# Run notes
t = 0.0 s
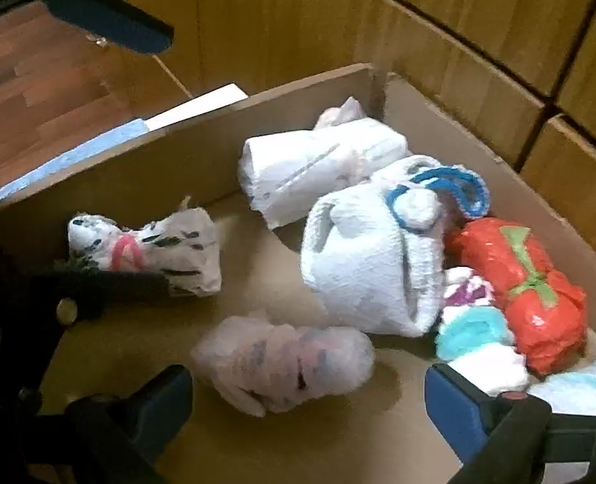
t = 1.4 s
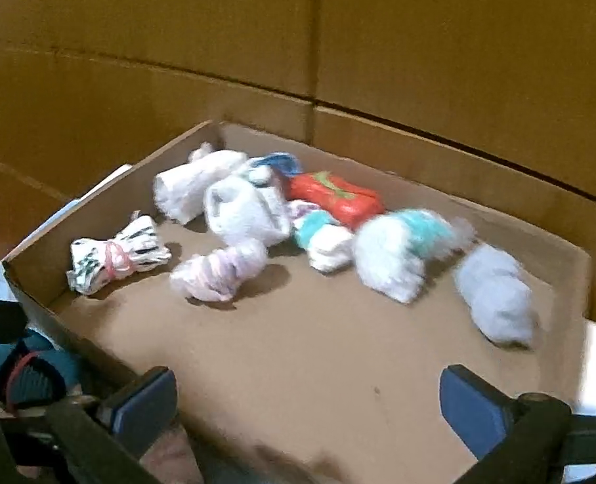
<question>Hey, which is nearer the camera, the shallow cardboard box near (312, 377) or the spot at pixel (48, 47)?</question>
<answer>the shallow cardboard box near (312, 377)</answer>
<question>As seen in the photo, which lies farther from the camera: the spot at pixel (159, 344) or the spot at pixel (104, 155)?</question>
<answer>the spot at pixel (104, 155)</answer>
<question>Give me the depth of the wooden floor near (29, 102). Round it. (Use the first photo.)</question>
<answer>approximately 117 cm</answer>
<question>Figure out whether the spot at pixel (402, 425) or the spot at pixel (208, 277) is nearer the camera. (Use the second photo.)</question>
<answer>the spot at pixel (402, 425)</answer>
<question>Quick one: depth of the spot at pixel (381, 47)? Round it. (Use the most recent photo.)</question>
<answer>approximately 30 cm</answer>
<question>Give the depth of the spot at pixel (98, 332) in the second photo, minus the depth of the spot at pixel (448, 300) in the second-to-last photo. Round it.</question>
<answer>9 cm</answer>
